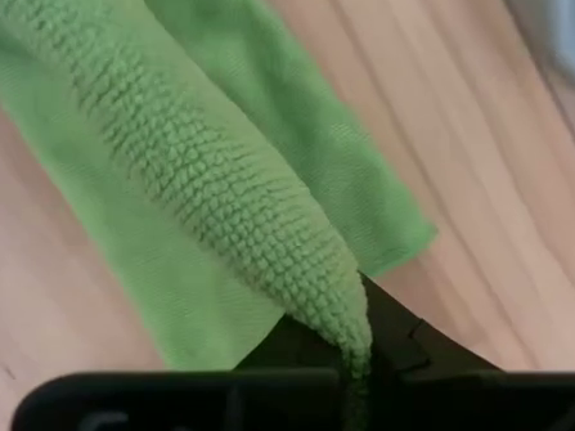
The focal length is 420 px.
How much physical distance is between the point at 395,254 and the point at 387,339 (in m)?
0.147

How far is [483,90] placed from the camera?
8.08 inches

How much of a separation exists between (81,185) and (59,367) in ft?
0.348

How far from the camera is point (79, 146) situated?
20.3cm

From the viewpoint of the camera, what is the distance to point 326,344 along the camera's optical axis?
6.7 cm

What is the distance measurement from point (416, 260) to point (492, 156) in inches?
2.61

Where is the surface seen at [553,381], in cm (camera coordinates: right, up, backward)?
(2.3, -1.4, -3.5)

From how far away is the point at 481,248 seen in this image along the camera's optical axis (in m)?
0.216

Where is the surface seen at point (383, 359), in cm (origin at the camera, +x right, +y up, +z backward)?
(1.6, -2.3, -6.7)

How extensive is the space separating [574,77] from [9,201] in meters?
0.294

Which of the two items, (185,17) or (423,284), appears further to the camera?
(423,284)

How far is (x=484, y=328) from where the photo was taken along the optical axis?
0.728 feet

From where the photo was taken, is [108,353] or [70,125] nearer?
[70,125]

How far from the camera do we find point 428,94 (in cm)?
20.7

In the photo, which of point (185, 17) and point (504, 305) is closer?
point (185, 17)

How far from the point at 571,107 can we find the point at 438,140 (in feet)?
0.230

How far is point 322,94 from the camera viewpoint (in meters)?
0.200

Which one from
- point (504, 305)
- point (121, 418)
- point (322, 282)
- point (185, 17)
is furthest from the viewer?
point (504, 305)

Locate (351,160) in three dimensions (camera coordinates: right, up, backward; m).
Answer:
(0.032, 0.027, -0.202)

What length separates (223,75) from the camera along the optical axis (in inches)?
7.65

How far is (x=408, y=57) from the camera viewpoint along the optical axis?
205 millimetres

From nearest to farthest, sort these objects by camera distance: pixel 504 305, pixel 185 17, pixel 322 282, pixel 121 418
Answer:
pixel 121 418
pixel 322 282
pixel 185 17
pixel 504 305

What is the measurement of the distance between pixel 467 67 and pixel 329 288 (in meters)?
0.166
